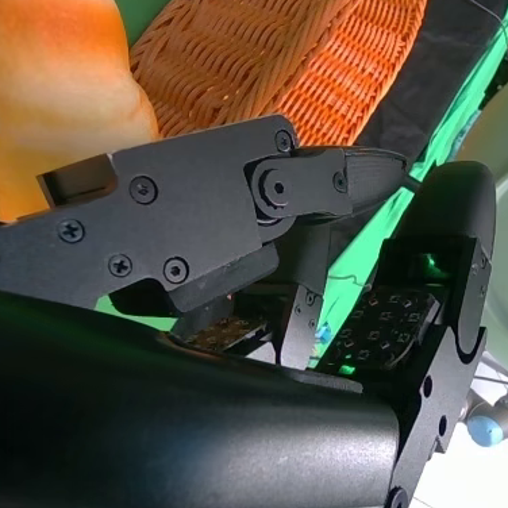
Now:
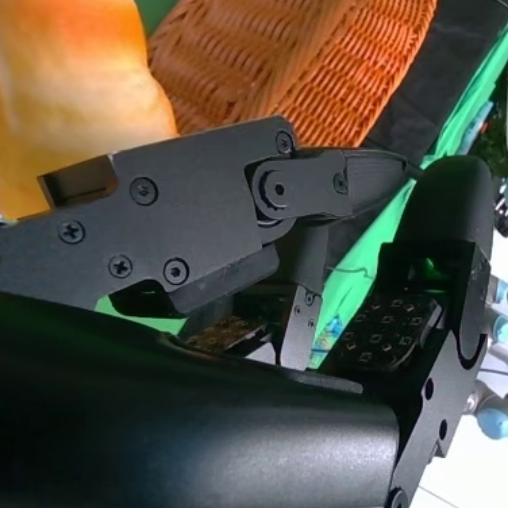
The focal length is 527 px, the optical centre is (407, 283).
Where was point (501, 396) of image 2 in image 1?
[491, 403]
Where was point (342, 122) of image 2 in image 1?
[330, 128]
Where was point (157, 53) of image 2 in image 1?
[143, 58]
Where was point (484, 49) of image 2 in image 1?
[473, 58]
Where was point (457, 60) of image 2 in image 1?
[446, 69]
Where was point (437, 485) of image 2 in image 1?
[426, 494]
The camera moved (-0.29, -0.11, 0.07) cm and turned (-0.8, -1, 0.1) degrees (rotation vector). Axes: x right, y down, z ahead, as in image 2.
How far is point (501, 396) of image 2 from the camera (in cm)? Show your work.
In image 1: (491, 403)
Lens distortion: small
Corrected for the turn = (491, 403) rotated by (0.8, 1, -0.1) degrees = (500, 395)
Disparity in x = 500 - 501 = -1 px, too small to triangulate
Depth by eye ≈ 182.6 cm
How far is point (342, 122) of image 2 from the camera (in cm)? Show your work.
In image 1: (330, 128)
Lens distortion: small
Corrected for the turn = (330, 128) rotated by (0.8, 1, -0.1) degrees = (339, 120)
Disparity in x = 339 - 342 = -3 px, too small to triangulate
Depth by eye ≈ 42.0 cm
